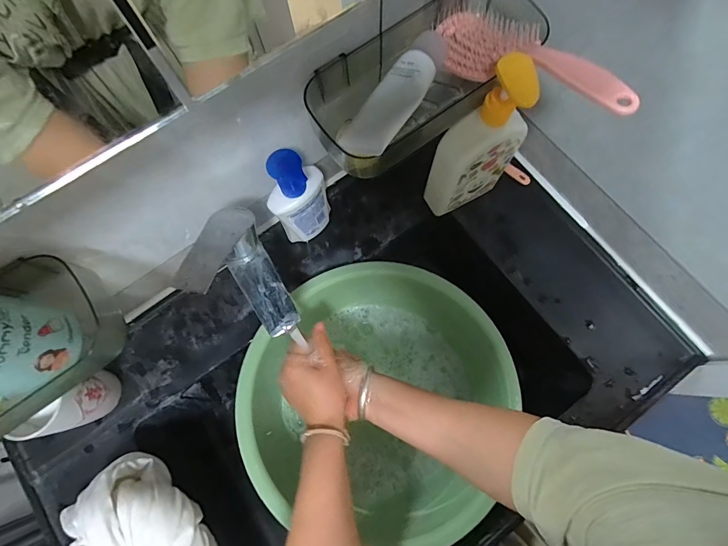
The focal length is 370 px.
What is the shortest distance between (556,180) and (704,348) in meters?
0.285

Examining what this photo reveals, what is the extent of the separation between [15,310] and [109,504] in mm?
222

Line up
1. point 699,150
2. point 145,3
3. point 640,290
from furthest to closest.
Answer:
point 640,290 → point 145,3 → point 699,150

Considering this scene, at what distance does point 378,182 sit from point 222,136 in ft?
0.814

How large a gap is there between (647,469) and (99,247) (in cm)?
51.8

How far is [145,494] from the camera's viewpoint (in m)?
0.387

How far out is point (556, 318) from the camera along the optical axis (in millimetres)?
499

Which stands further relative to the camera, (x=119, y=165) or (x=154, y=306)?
(x=154, y=306)

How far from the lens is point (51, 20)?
385mm

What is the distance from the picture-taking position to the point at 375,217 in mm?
549

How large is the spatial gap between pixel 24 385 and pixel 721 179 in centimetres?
63.2

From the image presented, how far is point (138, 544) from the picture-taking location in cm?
37.7

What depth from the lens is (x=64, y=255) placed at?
1.147 ft

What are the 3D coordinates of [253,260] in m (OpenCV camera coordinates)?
(-0.117, -0.013, 0.392)

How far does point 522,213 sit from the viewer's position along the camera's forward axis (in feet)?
1.734

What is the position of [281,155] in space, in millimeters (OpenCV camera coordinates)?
(-85, -121, 383)

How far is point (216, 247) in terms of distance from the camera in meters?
0.343

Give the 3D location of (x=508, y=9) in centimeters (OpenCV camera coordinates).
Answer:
(15.0, -27.4, 38.5)

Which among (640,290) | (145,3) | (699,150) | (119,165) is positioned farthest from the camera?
(640,290)

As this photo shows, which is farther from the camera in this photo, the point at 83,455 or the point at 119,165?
the point at 83,455

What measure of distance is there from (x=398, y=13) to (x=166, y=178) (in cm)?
27.8

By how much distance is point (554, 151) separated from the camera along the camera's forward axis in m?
0.485

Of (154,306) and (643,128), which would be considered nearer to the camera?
(643,128)
